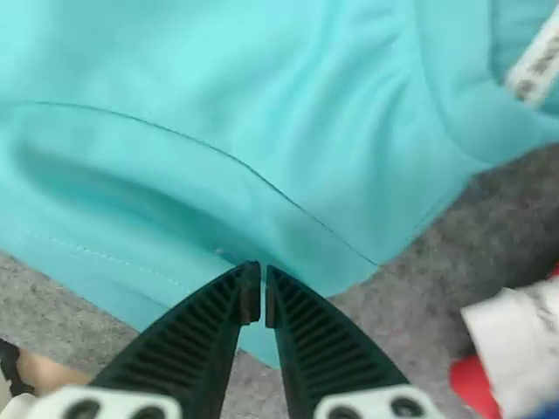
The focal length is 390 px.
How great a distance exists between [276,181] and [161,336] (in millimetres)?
59

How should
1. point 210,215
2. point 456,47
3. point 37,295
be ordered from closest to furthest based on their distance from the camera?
1. point 456,47
2. point 210,215
3. point 37,295

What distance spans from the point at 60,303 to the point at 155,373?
0.342ft

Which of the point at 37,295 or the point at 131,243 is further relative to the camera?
the point at 37,295

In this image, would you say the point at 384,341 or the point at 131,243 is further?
the point at 384,341

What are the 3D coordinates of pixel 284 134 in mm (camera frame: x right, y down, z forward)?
(-1, -24, 124)

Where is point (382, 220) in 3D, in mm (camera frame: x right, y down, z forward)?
(32, 4, 134)

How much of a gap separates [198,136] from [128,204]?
3.4cm

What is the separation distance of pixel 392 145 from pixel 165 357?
8.7 centimetres

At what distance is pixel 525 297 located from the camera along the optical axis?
0.13 m

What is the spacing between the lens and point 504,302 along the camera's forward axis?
129 millimetres

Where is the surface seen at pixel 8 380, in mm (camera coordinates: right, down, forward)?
(-130, 79, 181)

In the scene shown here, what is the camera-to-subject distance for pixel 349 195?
129mm

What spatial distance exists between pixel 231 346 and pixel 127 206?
0.06 m

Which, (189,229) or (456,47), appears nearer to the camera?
(456,47)

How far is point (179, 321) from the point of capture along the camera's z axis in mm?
100

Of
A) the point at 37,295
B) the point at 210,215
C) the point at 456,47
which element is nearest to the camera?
the point at 456,47

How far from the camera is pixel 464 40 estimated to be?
0.373 feet

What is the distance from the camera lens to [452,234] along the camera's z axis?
148 millimetres

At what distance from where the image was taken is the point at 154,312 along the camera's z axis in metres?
0.15

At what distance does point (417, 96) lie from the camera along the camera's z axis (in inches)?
4.84

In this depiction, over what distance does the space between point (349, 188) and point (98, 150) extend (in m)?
0.08

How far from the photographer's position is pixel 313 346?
9.3cm
